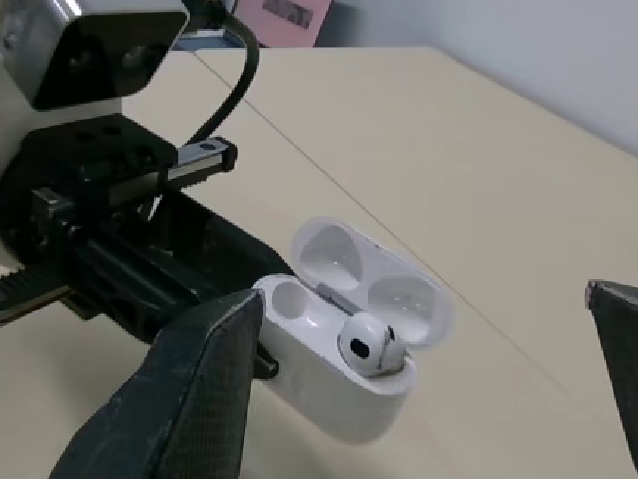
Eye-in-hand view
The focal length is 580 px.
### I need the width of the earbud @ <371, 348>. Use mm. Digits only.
17

